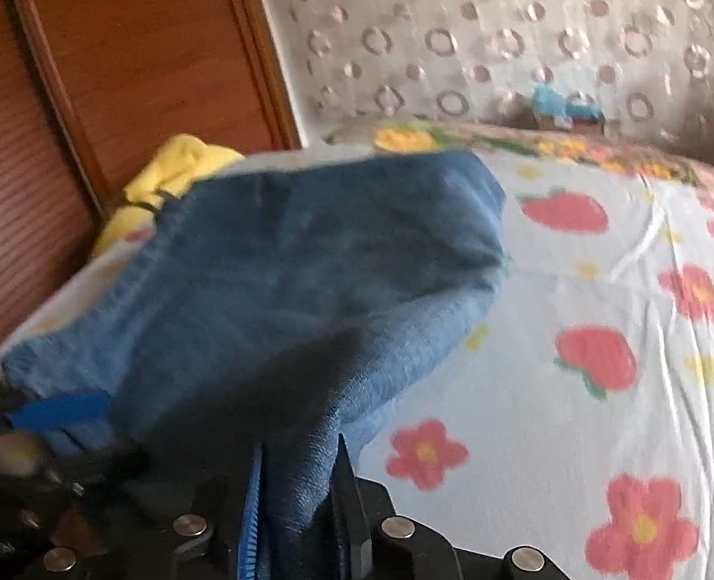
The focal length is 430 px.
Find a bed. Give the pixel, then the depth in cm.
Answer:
(648,304), 22.4 cm

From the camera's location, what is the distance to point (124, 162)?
0.843m

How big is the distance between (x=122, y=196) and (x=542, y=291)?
0.693m

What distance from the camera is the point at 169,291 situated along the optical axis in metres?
0.250

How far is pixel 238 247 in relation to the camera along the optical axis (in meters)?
0.264

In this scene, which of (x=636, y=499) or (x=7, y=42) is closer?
(x=636, y=499)

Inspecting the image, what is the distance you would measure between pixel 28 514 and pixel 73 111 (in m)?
0.881

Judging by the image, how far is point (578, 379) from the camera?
19.2 centimetres

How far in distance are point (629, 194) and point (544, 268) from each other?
0.169m

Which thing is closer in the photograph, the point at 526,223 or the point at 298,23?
the point at 526,223

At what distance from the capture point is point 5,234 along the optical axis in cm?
63.0

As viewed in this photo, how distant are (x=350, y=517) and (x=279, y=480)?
0.082ft

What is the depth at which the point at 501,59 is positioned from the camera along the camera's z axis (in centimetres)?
170.0

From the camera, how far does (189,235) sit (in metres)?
0.279

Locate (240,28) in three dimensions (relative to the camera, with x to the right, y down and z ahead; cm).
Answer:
(-31.9, -82.2, 111.2)

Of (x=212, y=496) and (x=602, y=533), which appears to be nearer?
(x=212, y=496)

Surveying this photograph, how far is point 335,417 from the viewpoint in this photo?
11.0 centimetres

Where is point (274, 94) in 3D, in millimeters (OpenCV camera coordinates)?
(-252, -661, 1313)
